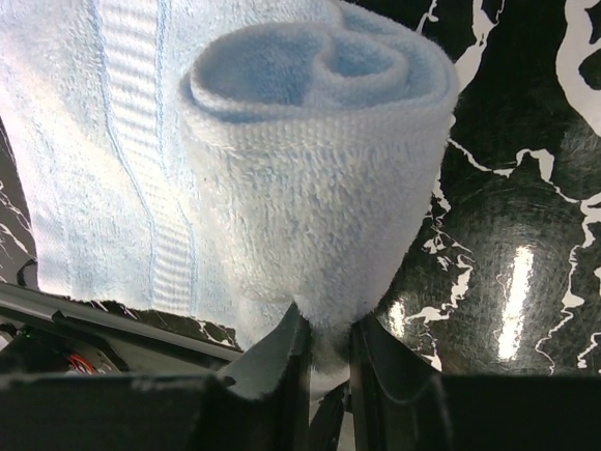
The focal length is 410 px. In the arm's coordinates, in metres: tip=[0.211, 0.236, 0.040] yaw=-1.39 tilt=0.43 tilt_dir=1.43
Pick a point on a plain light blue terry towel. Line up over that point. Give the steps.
Plain light blue terry towel: pixel (229, 160)
Going straight down, the gripper lands at: (363, 250)
Error right in the image ≈ -0.020 m
Error up in the image ≈ 0.064 m
Image right, in the arm's axes = (cos(yaw), sin(yaw)) = (cos(-1.39), sin(-1.39)) = (0.180, -0.984)
Image up, in the arm's axes = (-sin(yaw), cos(yaw)) = (0.984, 0.180)
Move = error right · image right + error up · image up = -0.020 · (0.180, -0.984) + 0.064 · (0.984, 0.180) = (0.059, 0.031) m
Goal = tip + move = (0.211, 0.236) + (0.059, 0.031) = (0.270, 0.267) m
Length of the move = √(0.059² + 0.031²) = 0.067 m
Lined up before the move (within 0.02 m)? 0.067 ≥ 0.02, so no
